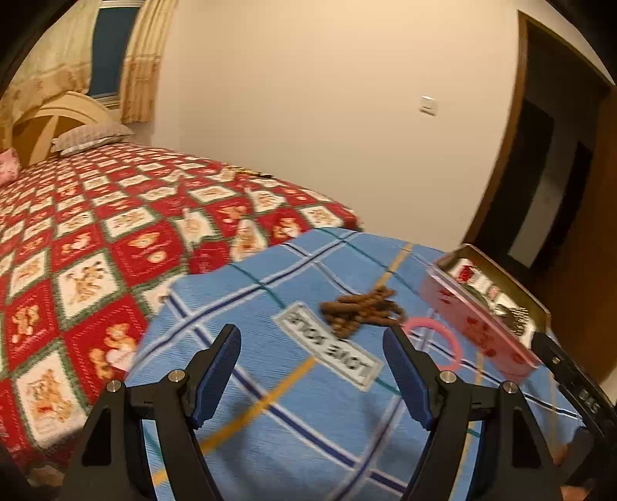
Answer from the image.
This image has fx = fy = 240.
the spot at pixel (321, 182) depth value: 141 centimeters
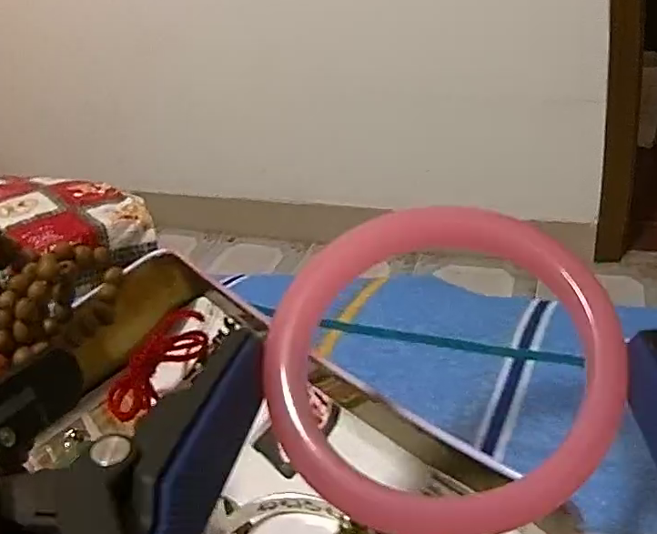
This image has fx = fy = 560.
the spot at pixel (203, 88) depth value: 134 centimeters
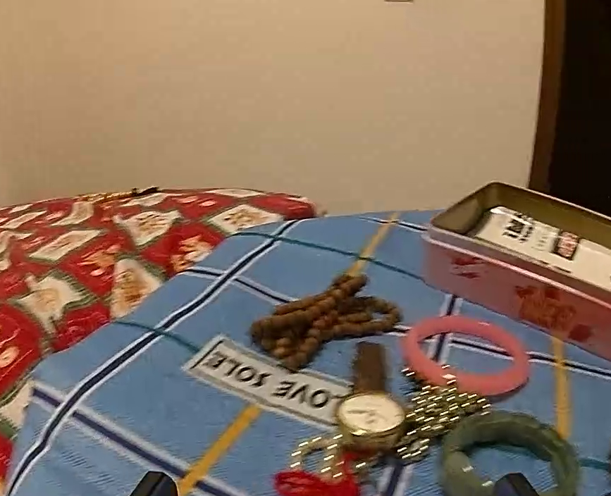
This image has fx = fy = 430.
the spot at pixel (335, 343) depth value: 26 centimeters
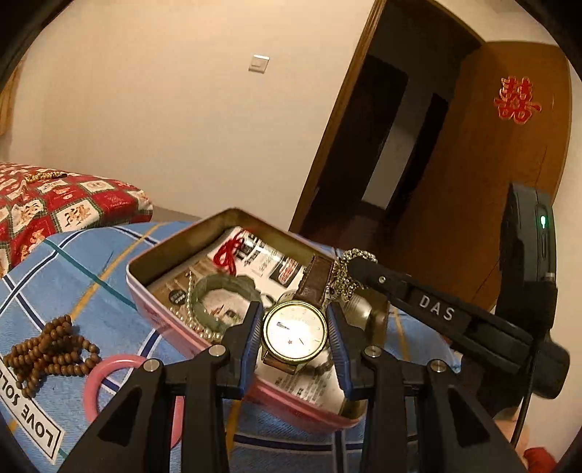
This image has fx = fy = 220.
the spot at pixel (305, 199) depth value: 125 centimeters
